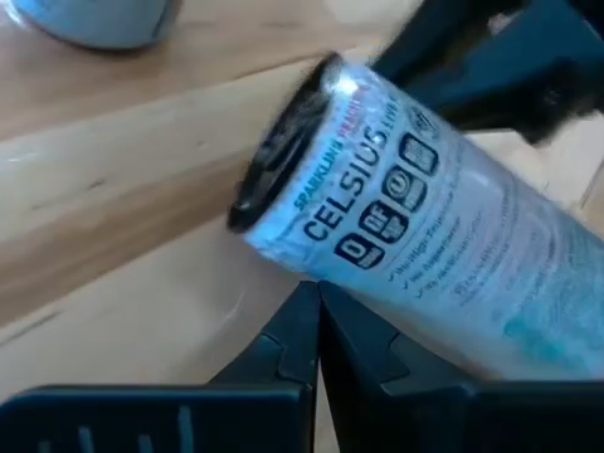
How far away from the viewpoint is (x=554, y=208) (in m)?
0.115

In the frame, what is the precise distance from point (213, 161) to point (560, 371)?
0.382 ft

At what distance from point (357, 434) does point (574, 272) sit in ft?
0.251

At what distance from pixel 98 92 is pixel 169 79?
0.079 feet

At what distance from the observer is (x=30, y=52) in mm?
113

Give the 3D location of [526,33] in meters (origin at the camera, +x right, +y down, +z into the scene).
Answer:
(0.061, -0.053, 0.114)

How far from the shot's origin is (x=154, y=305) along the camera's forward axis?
104mm

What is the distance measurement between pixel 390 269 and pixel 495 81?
6.6 cm

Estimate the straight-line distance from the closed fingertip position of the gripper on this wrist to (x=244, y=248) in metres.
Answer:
0.030

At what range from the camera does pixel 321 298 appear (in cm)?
9.3

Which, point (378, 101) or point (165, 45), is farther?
point (165, 45)

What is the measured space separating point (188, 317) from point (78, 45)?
90mm

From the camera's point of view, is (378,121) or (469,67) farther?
(469,67)

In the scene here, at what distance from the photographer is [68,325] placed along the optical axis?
93 mm

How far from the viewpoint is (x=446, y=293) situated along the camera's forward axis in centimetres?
10.2

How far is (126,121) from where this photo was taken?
0.120 metres

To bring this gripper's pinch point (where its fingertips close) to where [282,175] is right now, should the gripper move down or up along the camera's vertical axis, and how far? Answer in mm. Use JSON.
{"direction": "up", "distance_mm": 31}

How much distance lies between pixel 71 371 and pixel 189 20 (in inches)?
4.92

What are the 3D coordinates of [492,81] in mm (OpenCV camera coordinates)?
(55, -42, 120)

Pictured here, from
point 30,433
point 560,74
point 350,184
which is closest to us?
point 30,433

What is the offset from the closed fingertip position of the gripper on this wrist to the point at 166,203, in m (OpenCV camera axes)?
(-0.044, -0.027, 0.007)

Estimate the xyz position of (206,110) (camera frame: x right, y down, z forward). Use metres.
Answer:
(-0.032, -0.039, 0.137)

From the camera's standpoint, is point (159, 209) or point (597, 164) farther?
point (597, 164)

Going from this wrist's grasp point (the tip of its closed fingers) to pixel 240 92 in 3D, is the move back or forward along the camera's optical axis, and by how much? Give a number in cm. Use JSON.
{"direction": "forward", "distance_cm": 3.8}

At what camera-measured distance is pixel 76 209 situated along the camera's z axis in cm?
10.3

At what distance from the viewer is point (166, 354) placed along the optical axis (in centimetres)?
10.1

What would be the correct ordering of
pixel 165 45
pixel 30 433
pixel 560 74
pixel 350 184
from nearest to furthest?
pixel 30 433 < pixel 350 184 < pixel 560 74 < pixel 165 45
